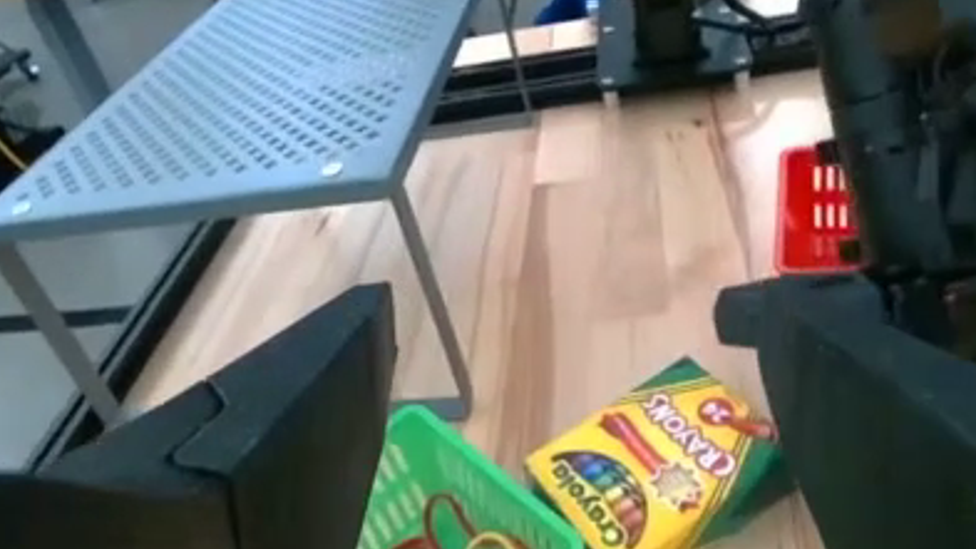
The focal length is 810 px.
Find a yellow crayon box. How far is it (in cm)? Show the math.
Pixel: (659, 475)
Endpoints: (615, 402), (713, 546)
Apparent size = sqrt((713 - 615)^2 + (546 - 402)^2) = 174 px
Actual size ≈ 7.4 cm
Distance = focal length * actual size / apparent size = 810 * 7.4 / 174 = 34.4 cm
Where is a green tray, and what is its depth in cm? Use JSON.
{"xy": [433, 463], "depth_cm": 36.1}
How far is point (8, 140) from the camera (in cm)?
271.6
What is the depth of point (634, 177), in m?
0.58
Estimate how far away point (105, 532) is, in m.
0.04
